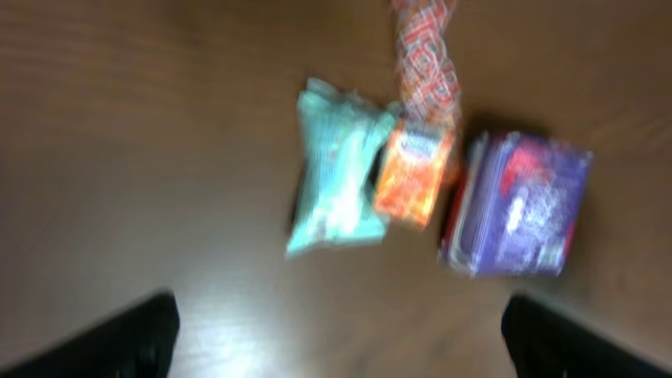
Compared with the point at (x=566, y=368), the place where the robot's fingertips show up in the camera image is higher.
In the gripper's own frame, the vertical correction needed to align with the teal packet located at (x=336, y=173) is 3 centimetres down.
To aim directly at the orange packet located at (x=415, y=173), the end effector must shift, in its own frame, down.
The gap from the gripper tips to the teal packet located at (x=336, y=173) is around 17 centimetres.
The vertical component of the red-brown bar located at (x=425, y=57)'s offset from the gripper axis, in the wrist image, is 5 centimetres up.
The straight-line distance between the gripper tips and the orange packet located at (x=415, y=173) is 21 centimetres.
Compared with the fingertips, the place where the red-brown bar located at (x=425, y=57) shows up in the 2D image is higher.
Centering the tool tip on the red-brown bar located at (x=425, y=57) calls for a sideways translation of 7 centimetres to the right.
